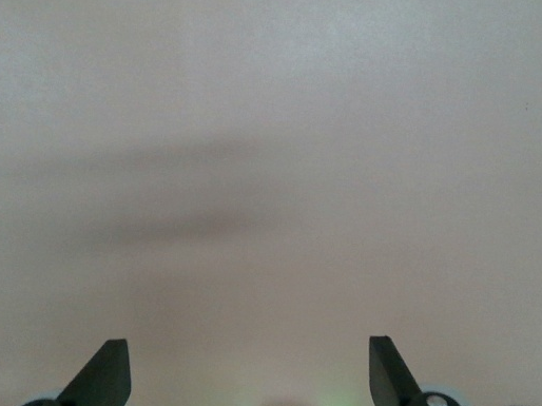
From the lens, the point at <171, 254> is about 63.3 cm away.
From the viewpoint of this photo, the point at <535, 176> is 59.1 cm away.
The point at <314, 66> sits 54.7 cm from the camera.
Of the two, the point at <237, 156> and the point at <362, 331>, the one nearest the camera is the point at <237, 156>.
